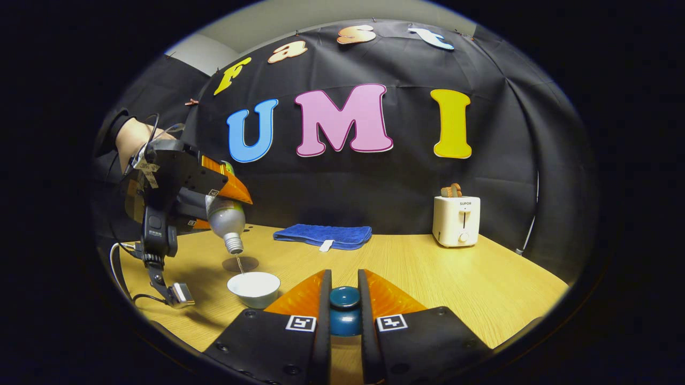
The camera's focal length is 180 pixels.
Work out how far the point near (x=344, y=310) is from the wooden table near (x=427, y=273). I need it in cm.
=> 30
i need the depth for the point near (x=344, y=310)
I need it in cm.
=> 9
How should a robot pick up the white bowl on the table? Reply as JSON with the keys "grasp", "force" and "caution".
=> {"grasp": "pinch the rim with one finger inside and one outside", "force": "gentle but firm", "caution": "keep it level and avoid hitting the device held above it"}
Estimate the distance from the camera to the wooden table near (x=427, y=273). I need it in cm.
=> 30
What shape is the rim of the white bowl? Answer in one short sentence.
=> The rim of the bowl is round.
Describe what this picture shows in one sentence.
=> A wide-angle view past a gripper's two orange-and-black fingers shows a wooden table with a white bowl, a folded blue cloth and a toaster, a hand-held device on the left, and colourful letters reading "Fast UMI" on a black backdrop.
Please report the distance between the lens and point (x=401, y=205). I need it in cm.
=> 62
